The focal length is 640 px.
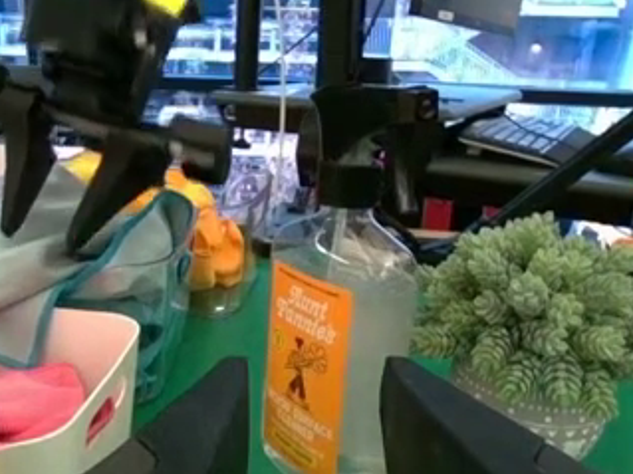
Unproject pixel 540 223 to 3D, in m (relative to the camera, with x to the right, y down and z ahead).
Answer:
(0.133, -0.008, 0.406)

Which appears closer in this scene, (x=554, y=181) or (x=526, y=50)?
(x=554, y=181)

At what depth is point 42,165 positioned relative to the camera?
1.210ft

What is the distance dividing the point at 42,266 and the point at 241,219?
40.9cm

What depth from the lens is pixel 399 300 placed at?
12.55 inches

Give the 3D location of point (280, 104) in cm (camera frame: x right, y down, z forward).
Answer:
(-6.8, -23.5, 116.2)

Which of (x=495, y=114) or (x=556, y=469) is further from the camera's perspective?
(x=495, y=114)

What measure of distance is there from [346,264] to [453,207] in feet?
2.585

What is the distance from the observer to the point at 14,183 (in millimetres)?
358

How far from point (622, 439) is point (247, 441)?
42.5 centimetres

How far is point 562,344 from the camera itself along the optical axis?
345 millimetres

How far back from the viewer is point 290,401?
35.2 centimetres

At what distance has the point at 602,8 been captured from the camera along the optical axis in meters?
3.360

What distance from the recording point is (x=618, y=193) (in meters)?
0.958

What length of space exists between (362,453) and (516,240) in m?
0.152

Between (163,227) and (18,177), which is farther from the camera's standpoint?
(163,227)

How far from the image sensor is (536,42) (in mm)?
3392

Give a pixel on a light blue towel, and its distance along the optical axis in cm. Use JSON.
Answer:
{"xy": [24, 282], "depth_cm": 36.1}
